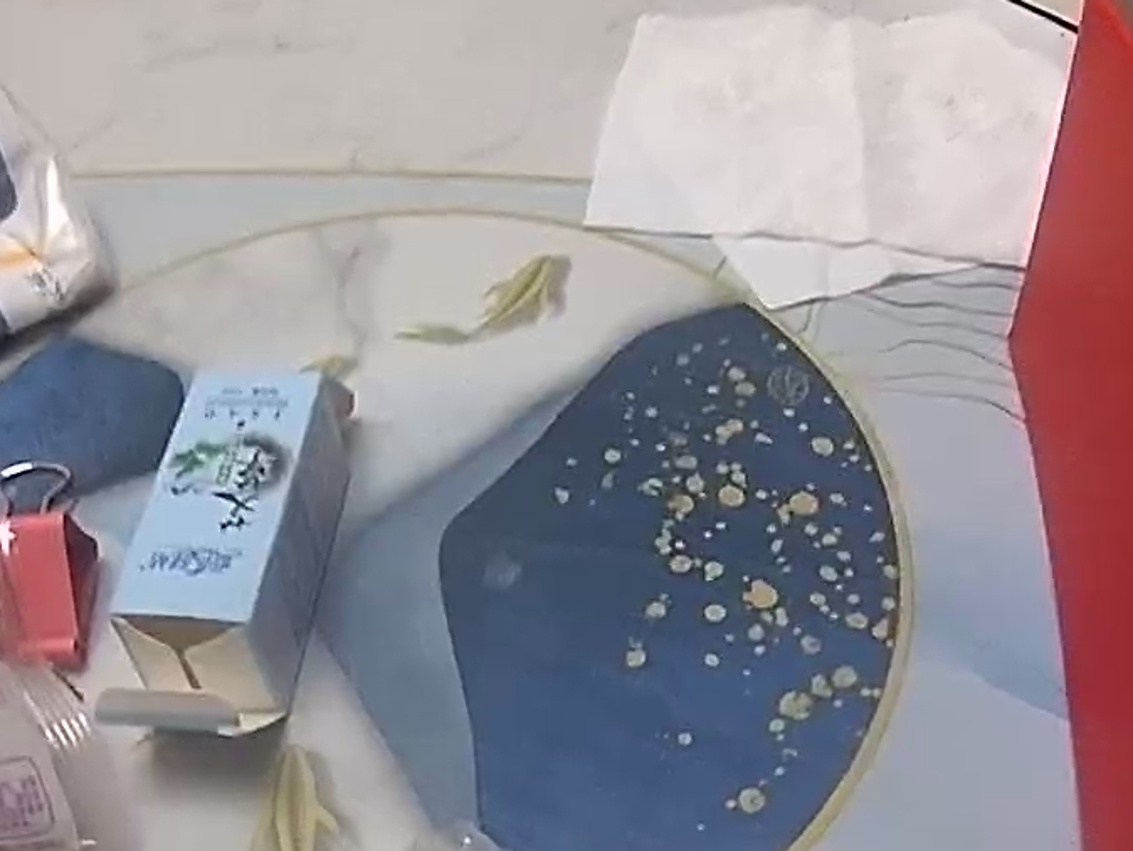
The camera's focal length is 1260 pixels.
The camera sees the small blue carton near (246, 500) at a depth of 9.9 inches.
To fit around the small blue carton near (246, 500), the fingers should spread 1.6 inches.
